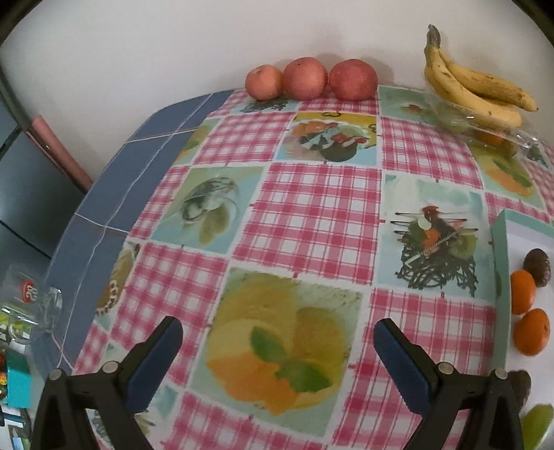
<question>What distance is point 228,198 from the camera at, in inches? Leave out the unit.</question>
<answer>9.6</answer>
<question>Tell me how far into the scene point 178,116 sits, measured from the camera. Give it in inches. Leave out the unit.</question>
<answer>17.6</answer>
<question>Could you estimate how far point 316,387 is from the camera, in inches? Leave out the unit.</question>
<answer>5.0</answer>
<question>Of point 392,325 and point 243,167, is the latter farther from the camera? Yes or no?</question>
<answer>yes</answer>
